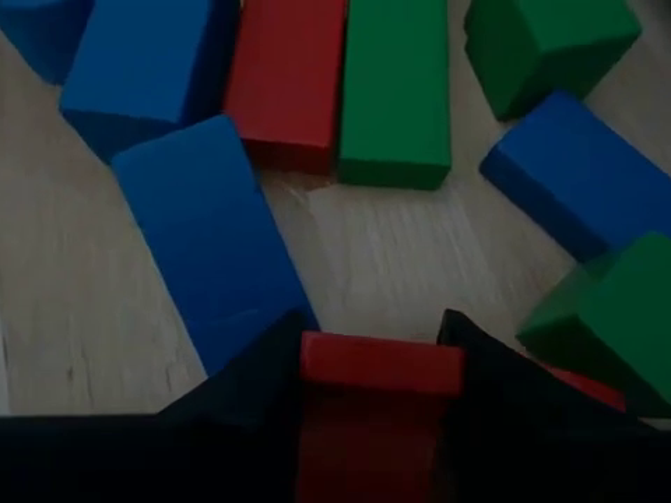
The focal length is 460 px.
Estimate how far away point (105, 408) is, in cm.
11.1
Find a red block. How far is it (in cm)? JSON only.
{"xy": [380, 366], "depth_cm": 7.8}
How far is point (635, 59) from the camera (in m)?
0.151
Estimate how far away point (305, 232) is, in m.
0.128
